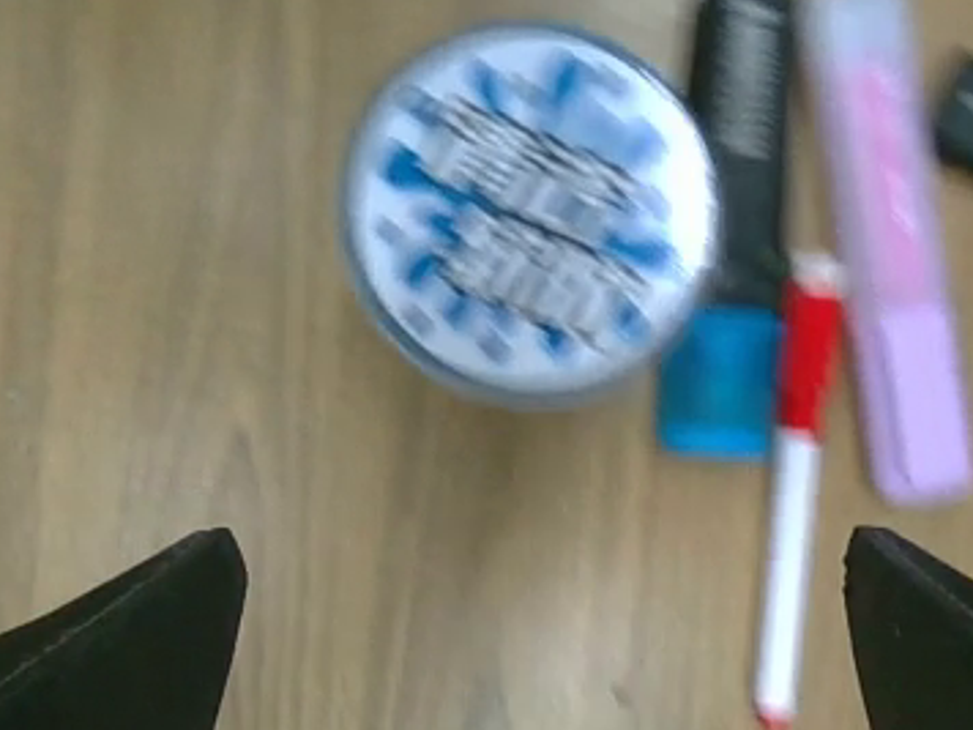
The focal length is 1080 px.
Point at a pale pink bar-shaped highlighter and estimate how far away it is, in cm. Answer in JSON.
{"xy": [856, 25], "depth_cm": 23.7}
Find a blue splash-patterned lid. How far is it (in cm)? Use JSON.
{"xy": [528, 176], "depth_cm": 18.0}
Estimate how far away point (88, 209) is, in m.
0.244
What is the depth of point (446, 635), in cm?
25.9
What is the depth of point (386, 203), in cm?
17.9
